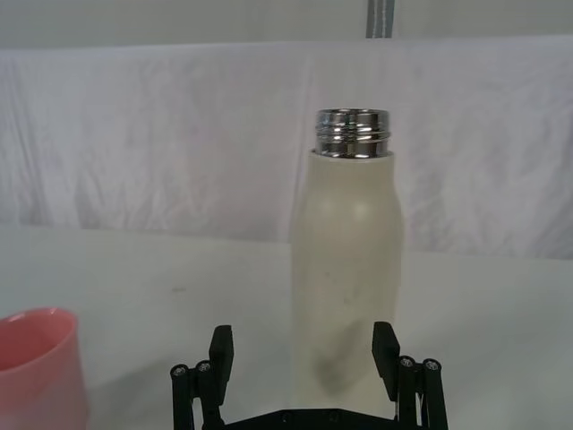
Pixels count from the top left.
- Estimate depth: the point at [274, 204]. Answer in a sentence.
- From the lens, the point at [274, 204] is about 63.4 centimeters away.
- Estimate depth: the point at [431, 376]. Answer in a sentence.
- From the lens, the point at [431, 376] is about 14.4 centimeters away.
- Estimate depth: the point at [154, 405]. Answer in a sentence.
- From the lens, the point at [154, 405] is about 28.5 centimeters away.
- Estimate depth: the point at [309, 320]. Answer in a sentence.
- From the lens, the point at [309, 320] is about 21.5 centimeters away.
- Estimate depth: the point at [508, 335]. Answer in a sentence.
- From the lens, the point at [508, 335] is about 35.6 centimeters away.
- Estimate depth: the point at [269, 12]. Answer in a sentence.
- From the lens, the point at [269, 12] is about 76.0 centimeters away.
